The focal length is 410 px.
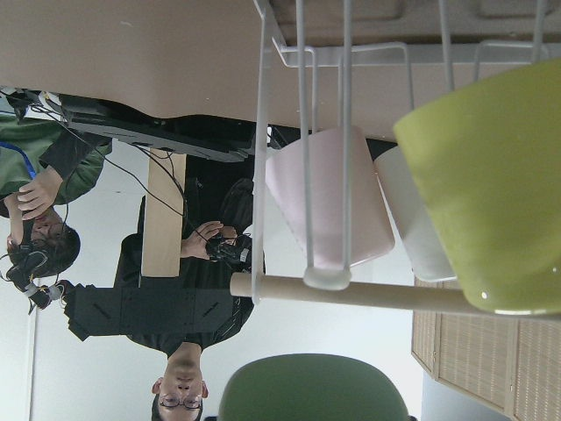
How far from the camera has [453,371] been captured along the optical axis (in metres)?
1.844

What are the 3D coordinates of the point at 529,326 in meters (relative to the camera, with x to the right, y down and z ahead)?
(0.910, 0.416, 1.486)

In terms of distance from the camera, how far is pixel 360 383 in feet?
0.609

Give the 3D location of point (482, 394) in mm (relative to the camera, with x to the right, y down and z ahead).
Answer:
(828, 745, 1669)

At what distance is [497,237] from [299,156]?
13.0 centimetres

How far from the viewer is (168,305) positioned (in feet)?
3.529

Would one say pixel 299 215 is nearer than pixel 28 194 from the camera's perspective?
Yes

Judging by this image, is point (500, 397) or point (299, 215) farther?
point (500, 397)

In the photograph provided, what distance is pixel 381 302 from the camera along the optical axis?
8.63 inches

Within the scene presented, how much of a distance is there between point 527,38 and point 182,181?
0.920m

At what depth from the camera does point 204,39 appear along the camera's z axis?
0.303 m

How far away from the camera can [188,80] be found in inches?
15.46

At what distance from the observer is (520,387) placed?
1500 millimetres

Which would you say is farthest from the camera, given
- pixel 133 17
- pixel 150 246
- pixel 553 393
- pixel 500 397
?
pixel 500 397

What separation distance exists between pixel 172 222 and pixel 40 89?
663 mm

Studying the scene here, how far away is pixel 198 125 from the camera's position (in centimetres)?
56.1

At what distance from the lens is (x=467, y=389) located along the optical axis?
68.71 inches

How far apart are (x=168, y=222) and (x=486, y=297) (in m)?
1.000

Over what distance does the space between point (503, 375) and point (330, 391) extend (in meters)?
1.720

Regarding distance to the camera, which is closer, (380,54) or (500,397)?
(380,54)

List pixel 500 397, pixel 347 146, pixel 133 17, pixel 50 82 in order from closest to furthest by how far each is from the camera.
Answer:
pixel 347 146 < pixel 133 17 < pixel 50 82 < pixel 500 397

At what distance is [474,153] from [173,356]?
5.066 feet

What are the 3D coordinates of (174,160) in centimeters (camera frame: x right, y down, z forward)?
(-27.8, -13.9, 106.9)
